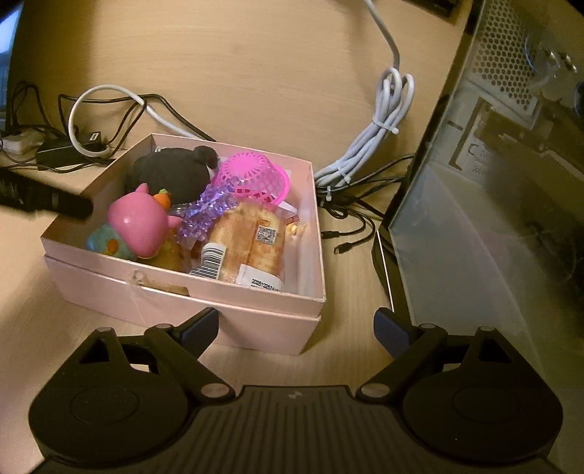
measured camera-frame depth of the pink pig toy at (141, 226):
0.155 m
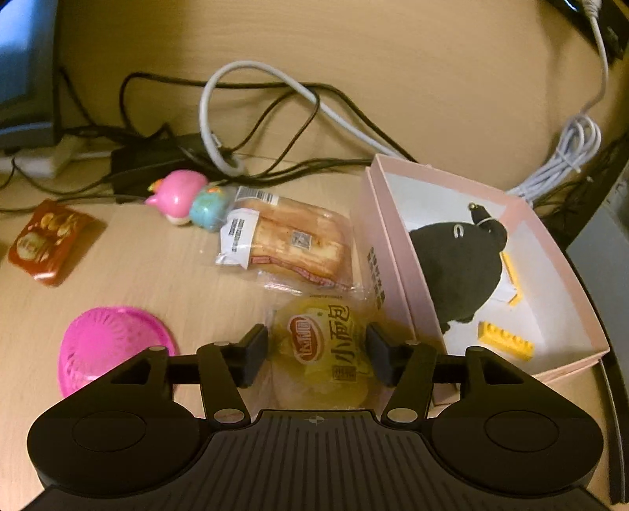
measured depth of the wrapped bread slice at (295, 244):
0.188 m
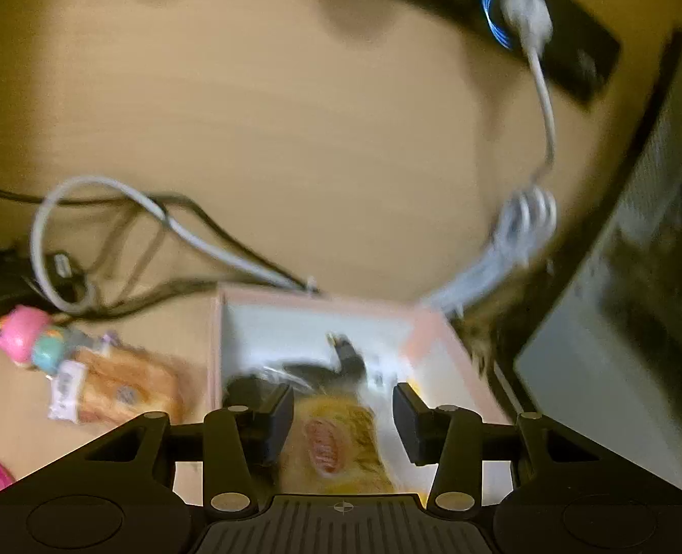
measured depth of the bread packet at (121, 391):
0.199 m
